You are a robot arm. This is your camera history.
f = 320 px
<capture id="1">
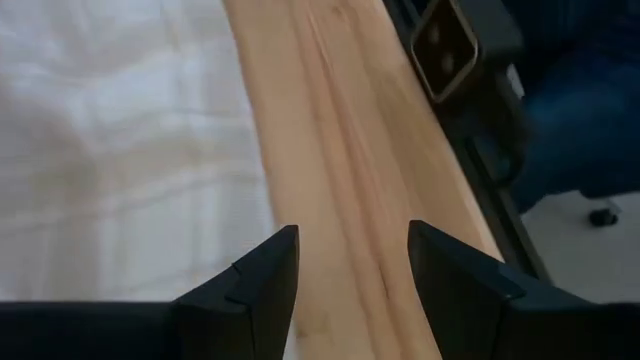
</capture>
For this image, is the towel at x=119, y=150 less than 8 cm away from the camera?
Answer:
Nope.
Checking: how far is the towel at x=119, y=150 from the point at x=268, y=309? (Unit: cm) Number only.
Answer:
14.7
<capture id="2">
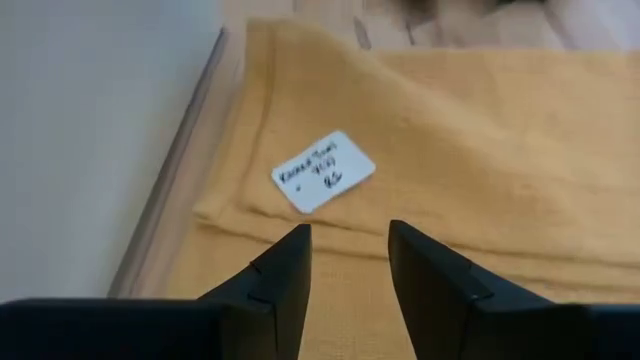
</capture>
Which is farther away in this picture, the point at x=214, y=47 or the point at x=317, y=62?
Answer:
point at x=214, y=47
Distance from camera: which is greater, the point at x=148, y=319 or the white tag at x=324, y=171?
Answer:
white tag at x=324, y=171
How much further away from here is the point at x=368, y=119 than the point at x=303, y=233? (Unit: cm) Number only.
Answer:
10.5
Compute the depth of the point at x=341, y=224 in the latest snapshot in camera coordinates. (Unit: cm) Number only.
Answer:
16.6
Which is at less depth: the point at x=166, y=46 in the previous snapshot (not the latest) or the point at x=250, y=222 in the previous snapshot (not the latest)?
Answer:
point at x=250, y=222 in the previous snapshot (not the latest)
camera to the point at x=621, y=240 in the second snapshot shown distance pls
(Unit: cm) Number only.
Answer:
15.8
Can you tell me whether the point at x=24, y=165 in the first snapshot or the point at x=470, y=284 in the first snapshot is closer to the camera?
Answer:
point at x=470, y=284 in the first snapshot
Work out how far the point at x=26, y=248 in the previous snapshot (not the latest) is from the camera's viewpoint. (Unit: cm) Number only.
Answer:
14.9
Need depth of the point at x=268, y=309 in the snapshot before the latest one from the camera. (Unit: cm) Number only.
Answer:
7.1
